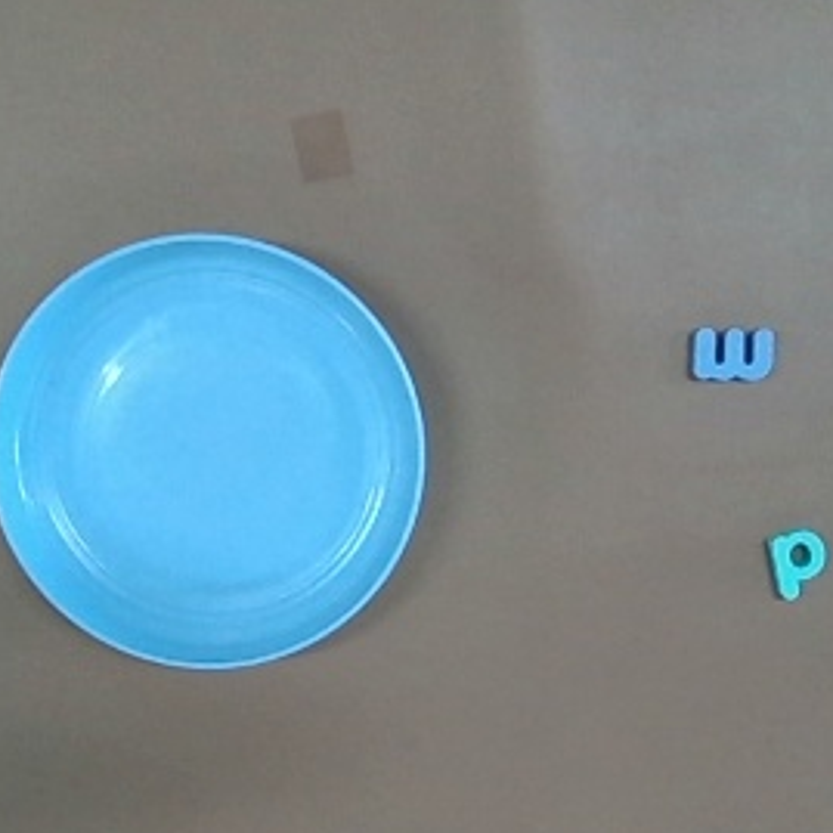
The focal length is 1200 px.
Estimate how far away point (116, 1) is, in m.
0.538
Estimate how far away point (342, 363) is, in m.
0.555
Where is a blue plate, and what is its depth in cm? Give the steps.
Pixel: (205, 416)
Opposite edges: (205, 233), (205, 667)
Apparent span = 667 − 233 = 434 px
Real span ≈ 19.9 cm
Depth = focal length × real span ÷ apparent span = 1200 × 19.9 ÷ 434 = 55.0 cm
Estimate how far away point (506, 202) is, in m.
0.553
